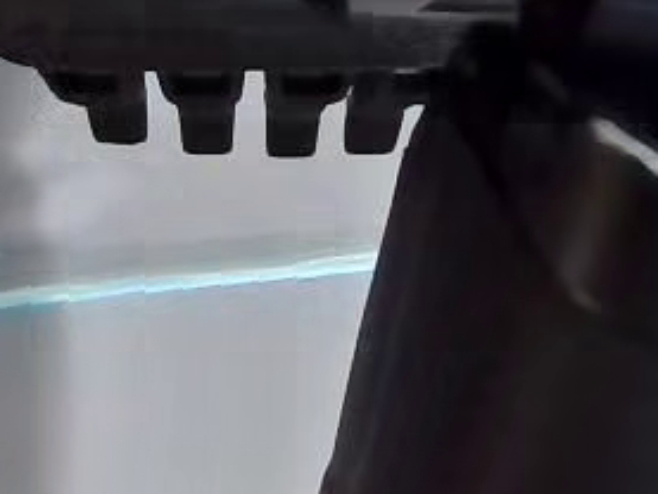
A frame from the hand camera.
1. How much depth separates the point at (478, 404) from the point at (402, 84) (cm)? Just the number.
5.3
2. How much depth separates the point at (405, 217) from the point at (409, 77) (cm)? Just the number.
4.1
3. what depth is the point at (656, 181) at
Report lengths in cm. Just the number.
4.8
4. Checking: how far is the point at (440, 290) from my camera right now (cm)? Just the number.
6.3
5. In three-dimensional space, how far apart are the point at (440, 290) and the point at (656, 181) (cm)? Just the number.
2.0
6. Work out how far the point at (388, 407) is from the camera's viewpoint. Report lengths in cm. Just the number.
6.8
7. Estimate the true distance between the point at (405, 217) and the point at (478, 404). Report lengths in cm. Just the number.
1.8
